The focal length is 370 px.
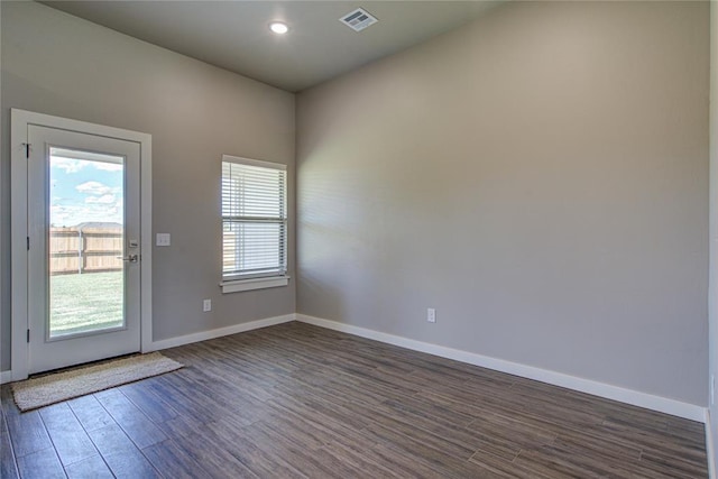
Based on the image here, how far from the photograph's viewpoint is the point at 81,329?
10.9ft

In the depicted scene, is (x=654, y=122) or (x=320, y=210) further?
(x=320, y=210)

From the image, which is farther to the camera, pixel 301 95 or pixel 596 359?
pixel 301 95

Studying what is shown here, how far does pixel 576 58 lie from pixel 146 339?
14.8 feet

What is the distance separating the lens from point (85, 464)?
1935 mm

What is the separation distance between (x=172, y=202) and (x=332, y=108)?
2.17 meters

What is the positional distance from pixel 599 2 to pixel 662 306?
219 centimetres

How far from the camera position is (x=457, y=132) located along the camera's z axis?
11.5ft

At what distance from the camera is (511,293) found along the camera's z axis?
3.18m

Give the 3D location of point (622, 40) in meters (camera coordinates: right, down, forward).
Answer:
(1.84, -1.39, 2.62)

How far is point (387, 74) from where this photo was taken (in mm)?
4059

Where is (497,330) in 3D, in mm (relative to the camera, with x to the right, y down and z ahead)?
(1211, 794, 3268)

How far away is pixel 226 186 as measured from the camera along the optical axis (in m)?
4.39

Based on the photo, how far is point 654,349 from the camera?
253cm

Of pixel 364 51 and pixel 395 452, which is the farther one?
pixel 364 51

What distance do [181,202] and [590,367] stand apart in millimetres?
4046

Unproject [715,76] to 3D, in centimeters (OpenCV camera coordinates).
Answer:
(194, -89, 204)

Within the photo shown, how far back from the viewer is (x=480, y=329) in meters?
3.38

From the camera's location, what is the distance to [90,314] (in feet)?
11.0

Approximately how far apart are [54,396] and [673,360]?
429 cm

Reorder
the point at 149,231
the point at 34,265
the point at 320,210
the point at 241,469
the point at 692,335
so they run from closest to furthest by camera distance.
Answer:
1. the point at 241,469
2. the point at 692,335
3. the point at 34,265
4. the point at 149,231
5. the point at 320,210

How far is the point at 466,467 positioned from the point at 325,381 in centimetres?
137

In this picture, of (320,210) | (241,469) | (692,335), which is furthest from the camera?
(320,210)
